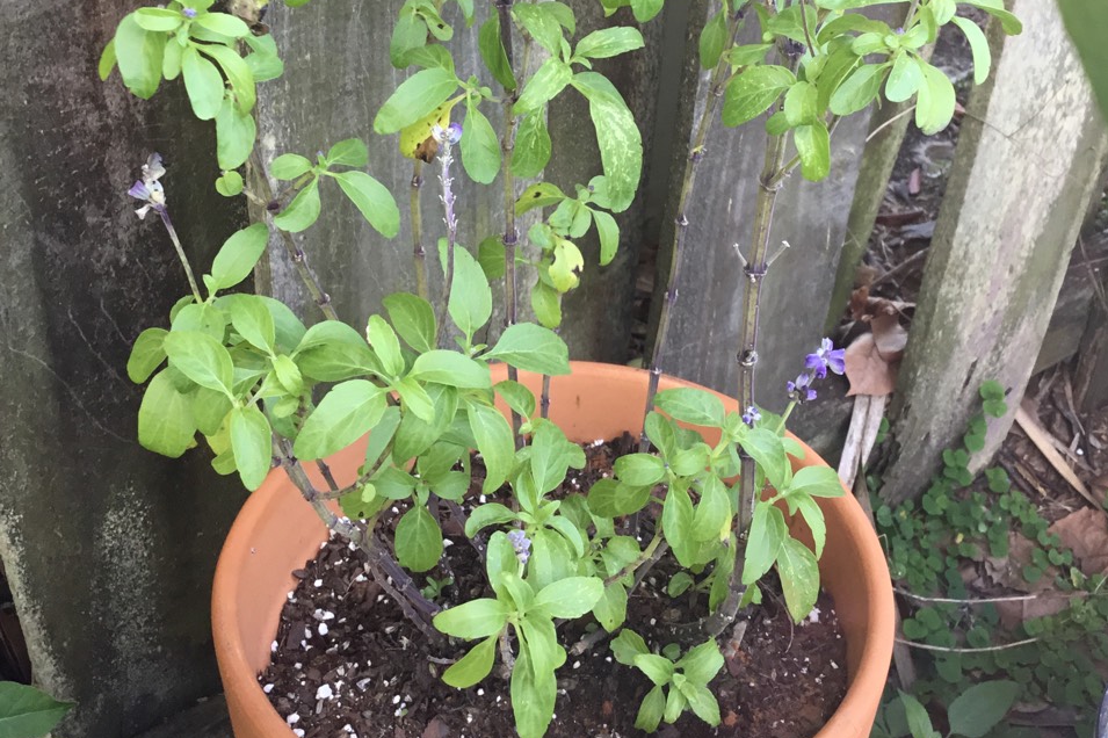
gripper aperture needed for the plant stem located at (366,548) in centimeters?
0.7 centimetres
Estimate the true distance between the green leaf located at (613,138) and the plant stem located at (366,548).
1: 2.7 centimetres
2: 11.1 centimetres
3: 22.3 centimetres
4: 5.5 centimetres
3
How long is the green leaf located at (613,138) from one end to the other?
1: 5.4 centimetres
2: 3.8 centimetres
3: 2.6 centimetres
1
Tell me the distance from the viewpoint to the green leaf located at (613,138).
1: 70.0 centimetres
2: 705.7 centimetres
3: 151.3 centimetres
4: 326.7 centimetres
1
